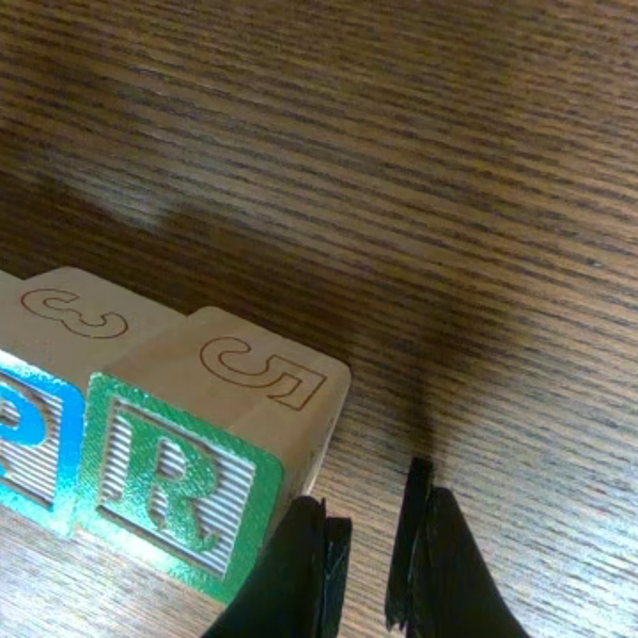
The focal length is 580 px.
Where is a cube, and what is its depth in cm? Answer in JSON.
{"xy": [215, 406], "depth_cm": 8.0}
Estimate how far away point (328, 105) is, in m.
0.09
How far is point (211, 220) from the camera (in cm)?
10.0
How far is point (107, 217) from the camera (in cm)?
10.7
